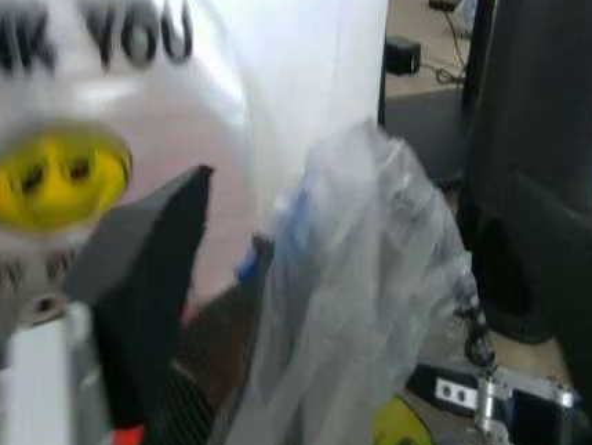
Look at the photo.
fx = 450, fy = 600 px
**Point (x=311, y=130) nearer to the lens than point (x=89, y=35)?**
No

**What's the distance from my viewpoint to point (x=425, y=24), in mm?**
2513 mm

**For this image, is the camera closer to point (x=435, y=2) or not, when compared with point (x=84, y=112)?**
No

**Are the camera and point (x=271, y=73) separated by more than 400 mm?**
Yes

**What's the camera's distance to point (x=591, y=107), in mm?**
663 mm

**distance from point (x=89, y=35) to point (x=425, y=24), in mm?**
2468 mm

